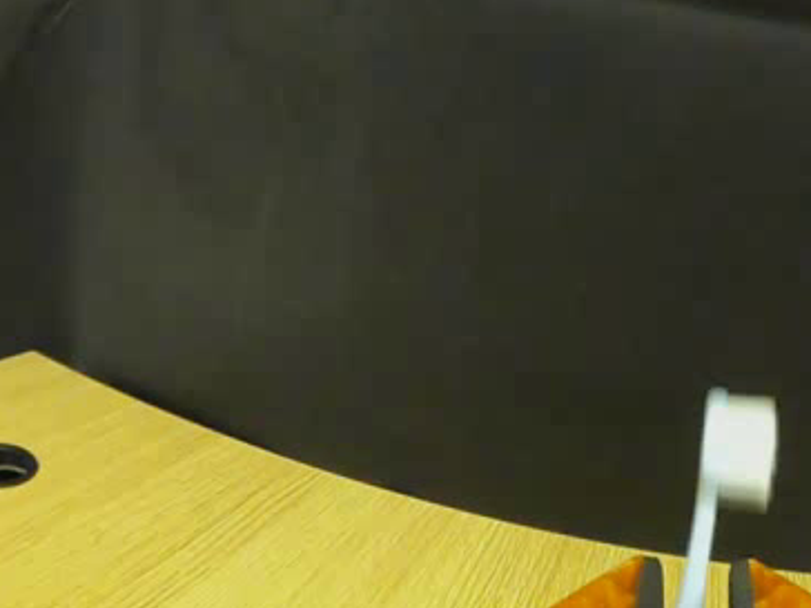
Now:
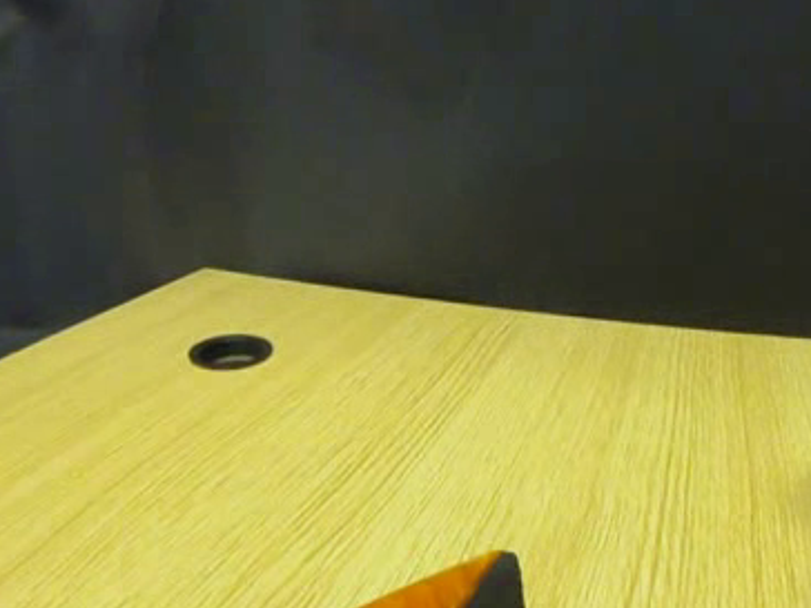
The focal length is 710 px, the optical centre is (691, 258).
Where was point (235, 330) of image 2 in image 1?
[11, 439]
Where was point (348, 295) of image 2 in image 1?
[151, 416]
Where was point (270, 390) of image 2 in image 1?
[9, 522]
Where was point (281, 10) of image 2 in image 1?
[113, 81]
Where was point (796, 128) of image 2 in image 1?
[638, 296]
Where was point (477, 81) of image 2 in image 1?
[276, 193]
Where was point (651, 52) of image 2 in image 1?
[463, 180]
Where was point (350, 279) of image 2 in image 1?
[163, 391]
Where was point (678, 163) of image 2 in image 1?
[489, 325]
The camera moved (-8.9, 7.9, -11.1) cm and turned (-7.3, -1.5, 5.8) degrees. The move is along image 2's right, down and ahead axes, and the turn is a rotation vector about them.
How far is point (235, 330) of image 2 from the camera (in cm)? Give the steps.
Same point in image 1: (11, 439)
Lens distortion: too large to triangulate
Depth ~ 45.0 cm
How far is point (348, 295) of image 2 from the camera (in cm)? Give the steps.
Same point in image 1: (151, 416)
Lens distortion: too large to triangulate
Depth ~ 54.9 cm
